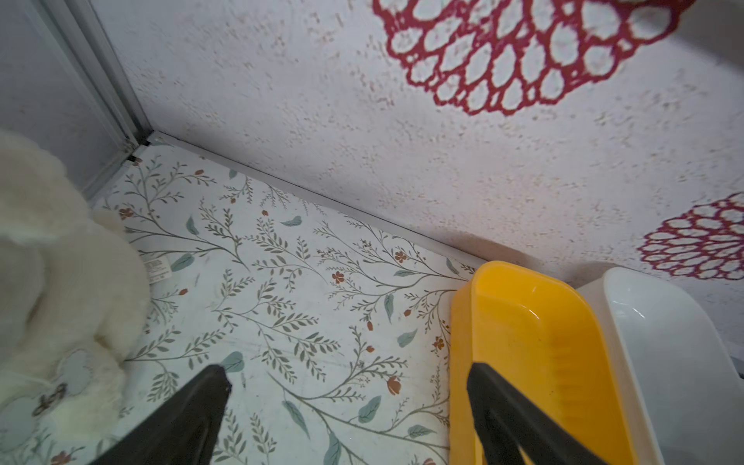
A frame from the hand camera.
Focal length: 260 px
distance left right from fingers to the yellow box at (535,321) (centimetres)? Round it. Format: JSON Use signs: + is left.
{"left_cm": -24}
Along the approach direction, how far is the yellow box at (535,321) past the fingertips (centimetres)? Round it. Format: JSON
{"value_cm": 19}
